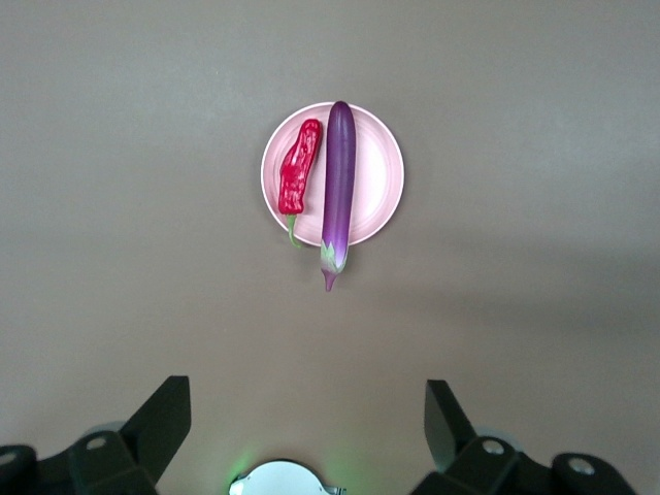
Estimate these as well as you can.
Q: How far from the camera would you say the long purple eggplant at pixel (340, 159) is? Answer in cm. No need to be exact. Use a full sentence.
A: The depth of the long purple eggplant at pixel (340, 159) is 52 cm.
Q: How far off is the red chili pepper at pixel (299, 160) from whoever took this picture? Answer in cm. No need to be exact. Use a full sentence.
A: In camera coordinates, the red chili pepper at pixel (299, 160) has a depth of 54 cm.
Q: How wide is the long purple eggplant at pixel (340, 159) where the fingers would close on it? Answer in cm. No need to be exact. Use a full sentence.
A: In reality, the long purple eggplant at pixel (340, 159) is 4 cm wide.
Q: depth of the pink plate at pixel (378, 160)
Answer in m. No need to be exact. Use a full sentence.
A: The pink plate at pixel (378, 160) is at a depth of 0.56 m.
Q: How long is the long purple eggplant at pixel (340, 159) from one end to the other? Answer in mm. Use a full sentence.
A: Tip to tip, the long purple eggplant at pixel (340, 159) measures about 236 mm.
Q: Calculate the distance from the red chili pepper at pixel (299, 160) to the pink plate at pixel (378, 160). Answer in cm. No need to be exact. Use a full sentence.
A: The distance from the red chili pepper at pixel (299, 160) to the pink plate at pixel (378, 160) is 11 cm.
